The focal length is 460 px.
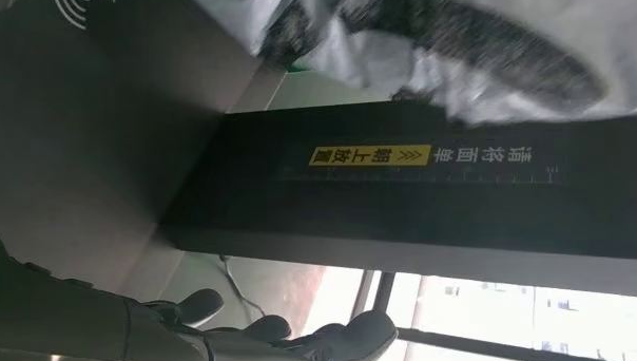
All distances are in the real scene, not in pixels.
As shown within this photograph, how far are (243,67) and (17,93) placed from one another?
10.97 inches

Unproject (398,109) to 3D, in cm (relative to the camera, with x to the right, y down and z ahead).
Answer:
(6.7, -6.0, 40.2)

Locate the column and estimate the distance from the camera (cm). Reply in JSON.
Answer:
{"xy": [460, 194], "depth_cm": 31.8}

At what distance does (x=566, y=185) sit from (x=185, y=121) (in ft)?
1.048

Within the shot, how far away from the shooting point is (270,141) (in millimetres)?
429

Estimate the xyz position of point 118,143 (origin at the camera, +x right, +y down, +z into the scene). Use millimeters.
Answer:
(-163, -31, 358)

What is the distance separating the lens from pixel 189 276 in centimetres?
47.3

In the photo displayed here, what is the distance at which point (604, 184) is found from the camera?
0.291m

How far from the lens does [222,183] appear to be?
41.0 cm

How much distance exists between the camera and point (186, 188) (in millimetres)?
424

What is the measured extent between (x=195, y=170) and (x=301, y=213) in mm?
143

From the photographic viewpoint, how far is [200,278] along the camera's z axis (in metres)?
0.492

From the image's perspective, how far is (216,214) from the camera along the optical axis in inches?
15.09

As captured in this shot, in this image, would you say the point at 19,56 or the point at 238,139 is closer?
the point at 19,56

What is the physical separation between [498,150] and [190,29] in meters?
0.299

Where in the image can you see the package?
(460, 37)

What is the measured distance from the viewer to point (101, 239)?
0.341 m

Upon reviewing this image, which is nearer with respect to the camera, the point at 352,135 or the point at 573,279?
the point at 573,279
